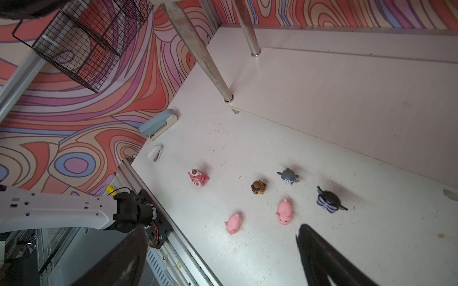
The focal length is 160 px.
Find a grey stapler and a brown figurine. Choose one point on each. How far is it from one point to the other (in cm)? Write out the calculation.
Grey stapler: pixel (158, 124), depth ≈ 62.8 cm
Brown figurine: pixel (258, 187), depth ≈ 38.1 cm
Offset in the image plane ≈ 37.3 cm
Depth offset = 62.8 - 38.1 = 24.7 cm
Straight-line distance = sqrt(offset in the image plane^2 + depth offset^2) = sqrt(37.3^2 + 24.7^2) = 44.7 cm
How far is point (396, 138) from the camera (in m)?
0.281
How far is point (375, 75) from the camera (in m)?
0.331
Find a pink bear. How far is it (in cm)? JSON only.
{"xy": [283, 213], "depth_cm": 35.0}
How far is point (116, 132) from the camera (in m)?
0.652
